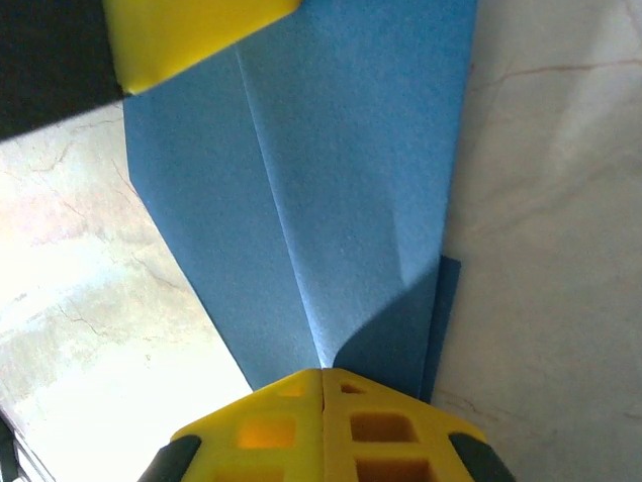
Compute the depth of the point at x=226, y=343 in camera coordinates. Roughly is fine. Reply in plain English.

Somewhere near 11 centimetres.

What's the distance to the point at x=279, y=289 from the camera position? Roughly is fine. Reply in plain English.

About 9 centimetres.

Estimate the camera's range to the point at x=296, y=278. Roughly is fine. Reply in plain English.

Roughly 9 centimetres from the viewpoint.

What's the as-the-crow-flies distance from the point at x=524, y=373 to the point at x=279, y=289? Roughly is fine. Reply in plain English.

Roughly 5 centimetres.

Quick one: depth of the point at x=392, y=88? Roughly is fine. Reply in plain English.

The point at x=392, y=88 sits about 6 centimetres away.

Is the point at x=524, y=373 less than 10 centimetres from the camera? True or false?

True.

